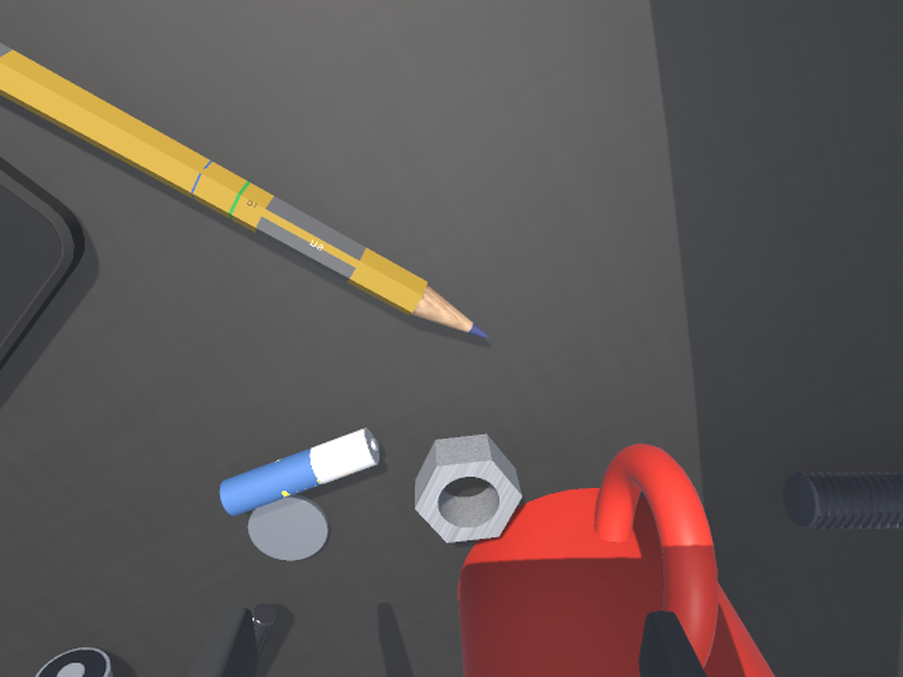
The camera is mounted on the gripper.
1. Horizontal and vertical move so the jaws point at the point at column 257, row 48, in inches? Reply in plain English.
1.7 inches to the left and 3.8 inches up should do it.
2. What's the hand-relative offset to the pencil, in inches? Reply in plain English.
2.0 inches to the left, 2.6 inches up and 2.4 inches forward in the gripper frame.
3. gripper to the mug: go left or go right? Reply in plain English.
Right.
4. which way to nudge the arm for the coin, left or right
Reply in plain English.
Should be left.
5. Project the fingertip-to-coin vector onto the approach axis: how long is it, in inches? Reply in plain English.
Something like 2.7 inches.
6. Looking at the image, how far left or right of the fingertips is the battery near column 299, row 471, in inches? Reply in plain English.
From here, 1.6 inches to the left.
